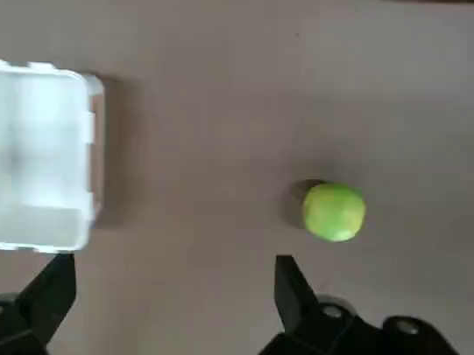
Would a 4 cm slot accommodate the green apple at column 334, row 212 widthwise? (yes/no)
no
